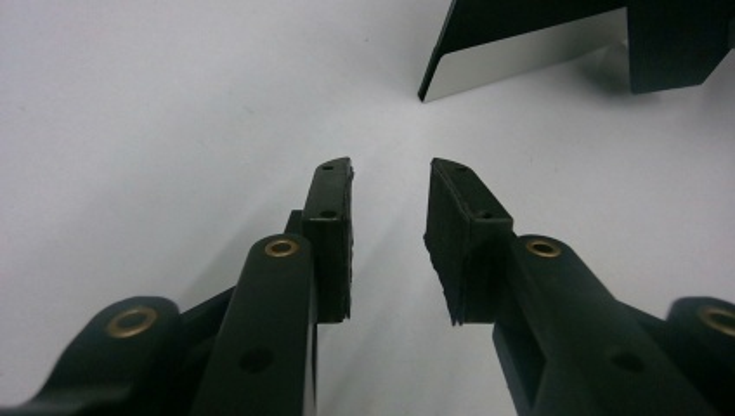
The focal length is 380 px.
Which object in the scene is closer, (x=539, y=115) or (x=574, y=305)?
(x=574, y=305)

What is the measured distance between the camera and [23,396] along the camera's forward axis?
103 mm

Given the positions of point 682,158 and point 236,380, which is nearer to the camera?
point 236,380

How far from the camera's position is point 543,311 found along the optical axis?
0.199ft

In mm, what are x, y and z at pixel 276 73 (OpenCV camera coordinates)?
(-41, -61, 170)

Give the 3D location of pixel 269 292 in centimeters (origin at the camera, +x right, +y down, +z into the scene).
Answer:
(-1.7, 1.4, 6.3)

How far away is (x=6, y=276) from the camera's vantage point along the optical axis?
114 mm

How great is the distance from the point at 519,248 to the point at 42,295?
0.136m

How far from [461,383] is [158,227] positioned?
119mm

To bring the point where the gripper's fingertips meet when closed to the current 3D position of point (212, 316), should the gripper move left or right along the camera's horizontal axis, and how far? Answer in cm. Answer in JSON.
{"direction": "left", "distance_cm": 3.3}

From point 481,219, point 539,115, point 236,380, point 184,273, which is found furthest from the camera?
point 539,115

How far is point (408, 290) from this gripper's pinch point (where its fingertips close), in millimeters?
49

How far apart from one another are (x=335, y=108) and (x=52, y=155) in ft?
0.351

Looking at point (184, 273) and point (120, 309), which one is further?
point (184, 273)

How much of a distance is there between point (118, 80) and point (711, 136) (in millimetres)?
315

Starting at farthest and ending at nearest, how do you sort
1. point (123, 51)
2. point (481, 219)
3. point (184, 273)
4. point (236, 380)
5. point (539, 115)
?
point (539, 115), point (123, 51), point (184, 273), point (481, 219), point (236, 380)

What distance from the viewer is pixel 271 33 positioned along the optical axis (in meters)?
0.180

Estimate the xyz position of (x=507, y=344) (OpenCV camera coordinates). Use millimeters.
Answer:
(28, 27, 75)

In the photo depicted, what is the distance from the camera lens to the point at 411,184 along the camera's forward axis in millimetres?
161

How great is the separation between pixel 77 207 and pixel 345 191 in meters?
0.099

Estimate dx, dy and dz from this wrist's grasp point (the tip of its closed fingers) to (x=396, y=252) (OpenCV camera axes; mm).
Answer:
(6, 22, 38)

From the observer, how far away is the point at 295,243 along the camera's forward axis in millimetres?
77

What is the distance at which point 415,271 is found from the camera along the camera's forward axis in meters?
0.144

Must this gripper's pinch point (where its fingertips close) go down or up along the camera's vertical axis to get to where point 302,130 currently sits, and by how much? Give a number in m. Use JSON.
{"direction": "up", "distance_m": 0.028}

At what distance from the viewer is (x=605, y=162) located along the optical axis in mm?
194

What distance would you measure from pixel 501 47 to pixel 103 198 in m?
0.179

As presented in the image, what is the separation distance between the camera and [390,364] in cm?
12.8
